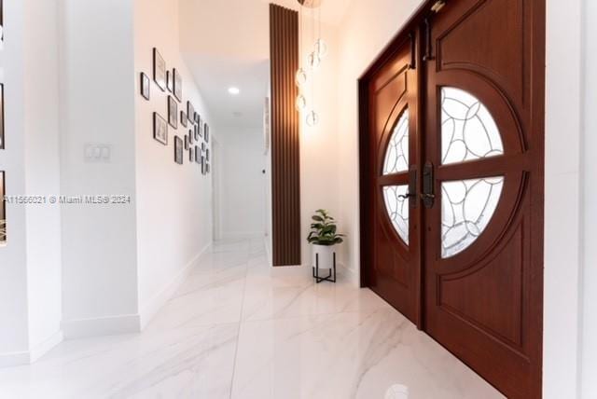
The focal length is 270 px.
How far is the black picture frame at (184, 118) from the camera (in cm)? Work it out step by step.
Opposite edges: (183, 111), (184, 127)
Real size ≈ 18.2 cm
Apparent size = √((184 - 183)² + (127 - 111)²) = 16 px
Depth = focal length · real size / apparent size = 270 · 18.2 / 16 = 307.1 cm
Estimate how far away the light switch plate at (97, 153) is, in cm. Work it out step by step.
Opposite edges: (83, 152), (111, 152)
Real size ≈ 18.1 cm
Apparent size = 111 - 83 = 28 px
Depth = focal length · real size / apparent size = 270 · 18.1 / 28 = 174.5 cm
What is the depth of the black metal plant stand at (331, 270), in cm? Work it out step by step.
Opposite edges: (318, 253), (318, 283)
Real size ≈ 31.3 cm
Apparent size = 283 - 253 = 30 px
Depth = focal length · real size / apparent size = 270 · 31.3 / 30 = 281.7 cm
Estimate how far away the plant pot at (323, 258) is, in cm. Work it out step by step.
Opposite edges: (323, 245), (323, 269)
Real size ≈ 24.9 cm
Apparent size = 269 - 245 = 24 px
Depth = focal length · real size / apparent size = 270 · 24.9 / 24 = 280.1 cm
